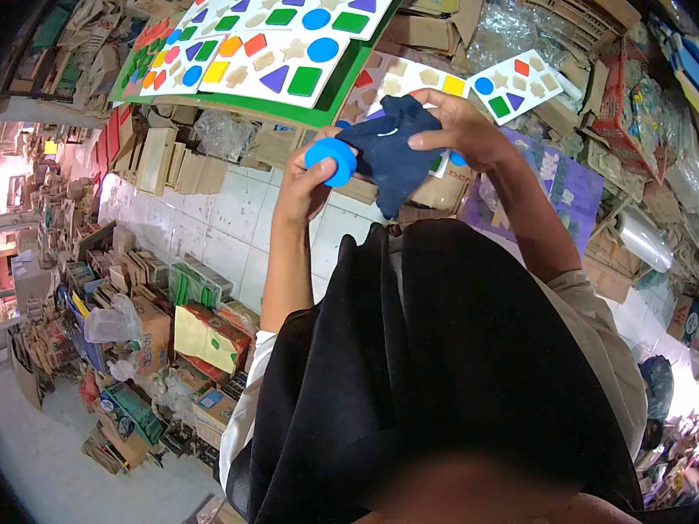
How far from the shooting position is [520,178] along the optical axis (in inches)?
9.83

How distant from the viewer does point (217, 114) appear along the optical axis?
38.89 inches

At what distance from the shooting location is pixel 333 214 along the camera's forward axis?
1495mm

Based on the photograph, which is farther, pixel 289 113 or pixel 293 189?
pixel 289 113

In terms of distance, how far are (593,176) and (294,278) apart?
116.7cm

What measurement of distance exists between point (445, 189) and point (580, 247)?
75.9 cm

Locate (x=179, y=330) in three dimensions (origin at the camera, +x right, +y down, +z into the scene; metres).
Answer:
(-1.095, 0.436, 1.432)

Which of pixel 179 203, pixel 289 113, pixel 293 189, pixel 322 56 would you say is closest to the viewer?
pixel 293 189

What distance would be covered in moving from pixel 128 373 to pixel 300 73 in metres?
1.70

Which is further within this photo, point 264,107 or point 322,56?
point 264,107

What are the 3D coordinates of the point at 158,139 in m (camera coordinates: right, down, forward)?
(-1.119, -0.713, 1.153)

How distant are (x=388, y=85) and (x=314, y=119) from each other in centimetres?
29.6

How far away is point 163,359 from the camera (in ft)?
4.63

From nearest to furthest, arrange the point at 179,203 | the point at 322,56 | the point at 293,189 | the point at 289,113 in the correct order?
the point at 293,189 → the point at 322,56 → the point at 289,113 → the point at 179,203

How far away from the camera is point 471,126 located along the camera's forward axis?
0.24 m

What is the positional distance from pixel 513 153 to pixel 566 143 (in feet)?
3.02

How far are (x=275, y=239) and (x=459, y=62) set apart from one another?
786 millimetres

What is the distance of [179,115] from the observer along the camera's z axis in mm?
1046

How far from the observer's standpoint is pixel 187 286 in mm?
1543

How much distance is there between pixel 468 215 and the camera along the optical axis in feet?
3.02

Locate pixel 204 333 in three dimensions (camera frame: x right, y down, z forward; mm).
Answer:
(-911, 445, 1462)

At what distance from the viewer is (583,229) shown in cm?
80.4
